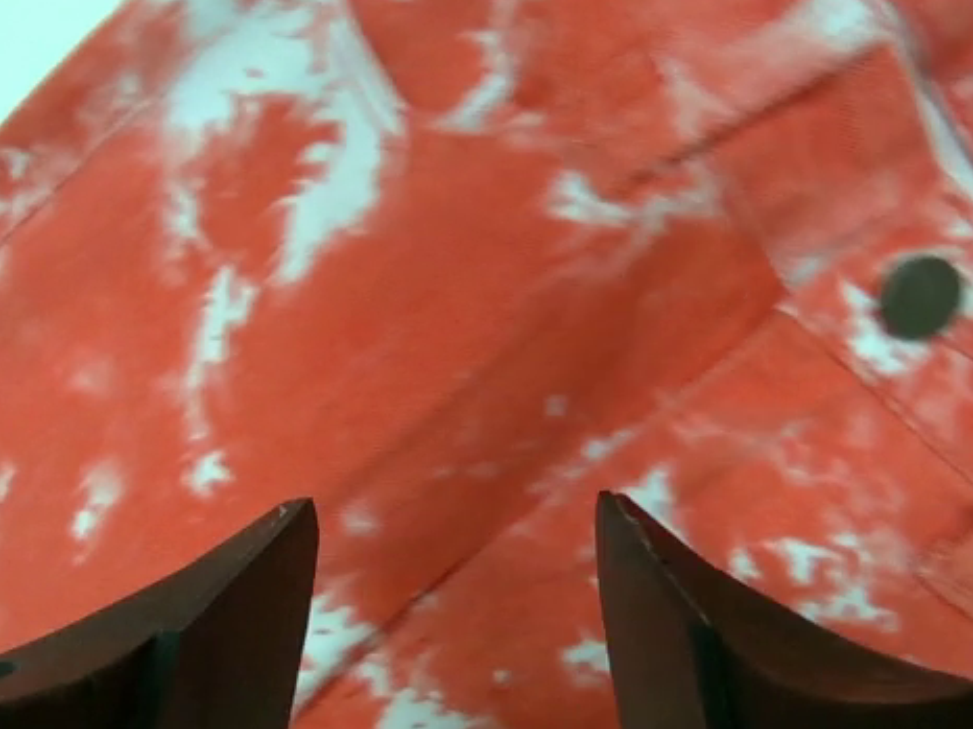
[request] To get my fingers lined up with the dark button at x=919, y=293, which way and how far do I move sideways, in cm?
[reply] 10.3 cm right to line up with the dark button at x=919, y=293.
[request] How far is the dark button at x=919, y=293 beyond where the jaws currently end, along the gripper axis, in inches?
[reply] Close to 2.2 in.
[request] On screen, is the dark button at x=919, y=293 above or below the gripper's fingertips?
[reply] The dark button at x=919, y=293 appears above the gripper's fingertips in the image.
